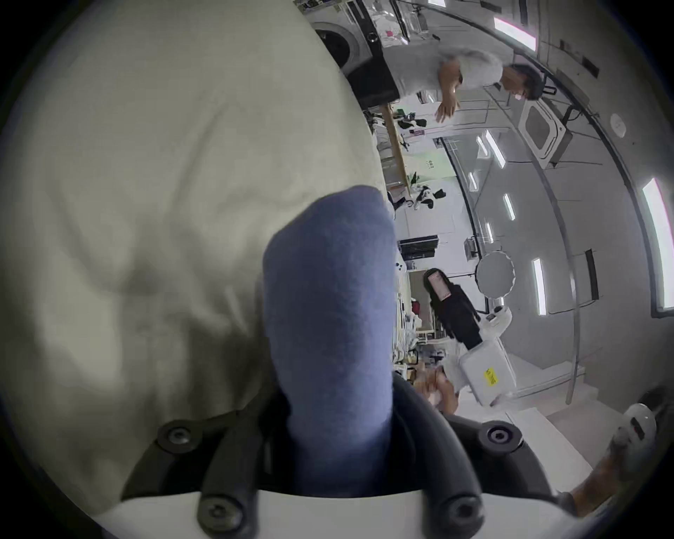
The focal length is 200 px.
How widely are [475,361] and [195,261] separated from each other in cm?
31.7

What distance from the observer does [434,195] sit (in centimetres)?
374.6

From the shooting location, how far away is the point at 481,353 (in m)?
0.210

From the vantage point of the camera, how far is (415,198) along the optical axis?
380.4 cm

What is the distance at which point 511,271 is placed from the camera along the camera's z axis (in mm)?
2604

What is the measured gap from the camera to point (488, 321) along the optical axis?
228mm

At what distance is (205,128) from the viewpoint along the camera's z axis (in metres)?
0.083

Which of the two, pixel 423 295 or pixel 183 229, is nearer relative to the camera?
pixel 183 229

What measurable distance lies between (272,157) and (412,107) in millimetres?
7452

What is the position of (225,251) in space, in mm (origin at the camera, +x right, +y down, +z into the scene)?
(-64, -11, 103)

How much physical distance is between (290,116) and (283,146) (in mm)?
58

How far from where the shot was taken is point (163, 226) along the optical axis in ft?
0.223

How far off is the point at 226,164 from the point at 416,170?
5.562 meters

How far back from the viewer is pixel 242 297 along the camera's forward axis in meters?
0.111

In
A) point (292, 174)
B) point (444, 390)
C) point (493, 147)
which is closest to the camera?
point (292, 174)

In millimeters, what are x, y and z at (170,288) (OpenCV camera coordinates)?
(-76, 8, 70)

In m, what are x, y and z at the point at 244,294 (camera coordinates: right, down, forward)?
(-0.056, 0.015, 0.112)

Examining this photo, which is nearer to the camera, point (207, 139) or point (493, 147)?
point (207, 139)

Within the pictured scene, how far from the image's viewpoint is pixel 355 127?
22.26 inches

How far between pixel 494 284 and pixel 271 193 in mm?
3759

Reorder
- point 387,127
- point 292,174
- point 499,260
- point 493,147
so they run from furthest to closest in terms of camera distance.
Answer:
point 493,147 > point 499,260 > point 387,127 > point 292,174

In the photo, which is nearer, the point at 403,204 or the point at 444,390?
the point at 444,390

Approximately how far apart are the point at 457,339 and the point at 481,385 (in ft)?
0.271
